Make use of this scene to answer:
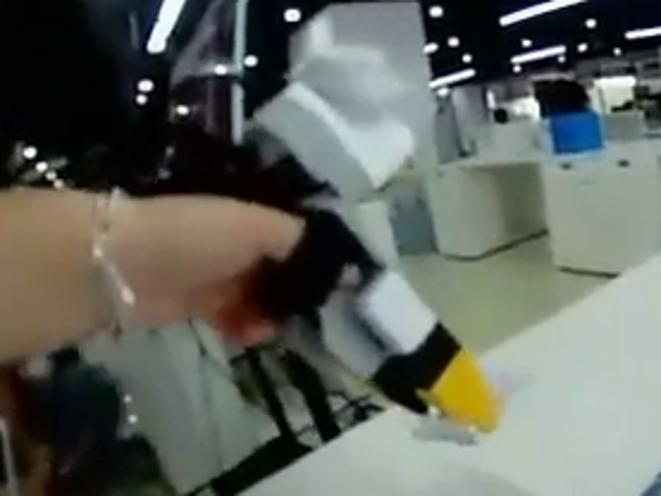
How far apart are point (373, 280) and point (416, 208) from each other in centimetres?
387.2

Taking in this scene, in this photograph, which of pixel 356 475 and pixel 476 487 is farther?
pixel 356 475

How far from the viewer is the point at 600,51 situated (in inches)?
177.20

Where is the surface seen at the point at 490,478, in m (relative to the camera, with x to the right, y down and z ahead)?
(0.100, 0.151, 0.291)

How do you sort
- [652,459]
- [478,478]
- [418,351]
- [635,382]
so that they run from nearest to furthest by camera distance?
[418,351]
[652,459]
[478,478]
[635,382]

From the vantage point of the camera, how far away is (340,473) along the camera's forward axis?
0.357 meters

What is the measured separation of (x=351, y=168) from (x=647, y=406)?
0.921 feet

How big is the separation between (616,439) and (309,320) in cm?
22.5

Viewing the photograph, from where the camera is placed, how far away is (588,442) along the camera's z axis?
28.9 cm

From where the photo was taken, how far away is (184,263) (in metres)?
0.223

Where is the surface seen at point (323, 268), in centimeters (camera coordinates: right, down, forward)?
(-0.3, 0.9, 22.4)

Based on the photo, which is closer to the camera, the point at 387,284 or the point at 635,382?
the point at 387,284

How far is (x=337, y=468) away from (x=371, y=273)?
0.218m

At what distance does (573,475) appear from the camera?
0.859 feet

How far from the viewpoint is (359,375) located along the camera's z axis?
0.226m

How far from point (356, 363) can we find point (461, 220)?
3.601 meters

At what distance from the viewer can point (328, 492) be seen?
13.33 inches

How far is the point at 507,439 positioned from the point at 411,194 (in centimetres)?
376.6

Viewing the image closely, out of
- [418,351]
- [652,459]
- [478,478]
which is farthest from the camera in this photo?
[478,478]

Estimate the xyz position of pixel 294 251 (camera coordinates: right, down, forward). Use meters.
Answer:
(-0.016, 0.001, 0.227)

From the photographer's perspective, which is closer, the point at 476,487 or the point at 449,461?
the point at 476,487

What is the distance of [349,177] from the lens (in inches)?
8.65

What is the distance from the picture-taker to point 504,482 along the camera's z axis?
28.1cm
